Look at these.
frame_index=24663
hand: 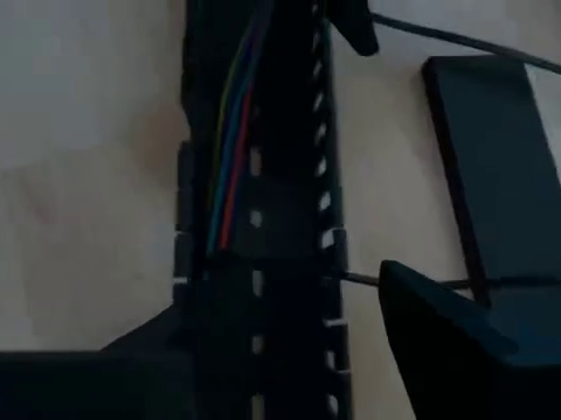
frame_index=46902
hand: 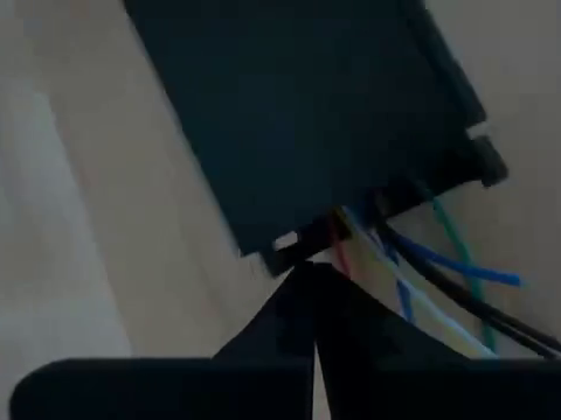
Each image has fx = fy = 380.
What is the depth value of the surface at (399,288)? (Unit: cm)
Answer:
11.6
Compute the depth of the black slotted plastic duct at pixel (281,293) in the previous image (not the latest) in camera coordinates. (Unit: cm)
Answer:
14.9
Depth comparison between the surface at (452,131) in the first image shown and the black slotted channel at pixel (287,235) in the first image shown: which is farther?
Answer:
surface at (452,131) in the first image shown
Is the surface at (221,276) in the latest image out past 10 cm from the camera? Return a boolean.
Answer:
True
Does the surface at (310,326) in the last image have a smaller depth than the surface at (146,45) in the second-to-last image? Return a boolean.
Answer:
True
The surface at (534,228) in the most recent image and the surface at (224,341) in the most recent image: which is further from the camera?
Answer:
surface at (224,341) in the most recent image
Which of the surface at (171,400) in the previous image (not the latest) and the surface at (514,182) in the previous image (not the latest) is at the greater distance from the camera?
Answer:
surface at (514,182) in the previous image (not the latest)
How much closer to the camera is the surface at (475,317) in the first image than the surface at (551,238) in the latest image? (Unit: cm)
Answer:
3.2
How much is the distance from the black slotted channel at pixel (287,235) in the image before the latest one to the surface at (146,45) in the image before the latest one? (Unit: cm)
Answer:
11.8
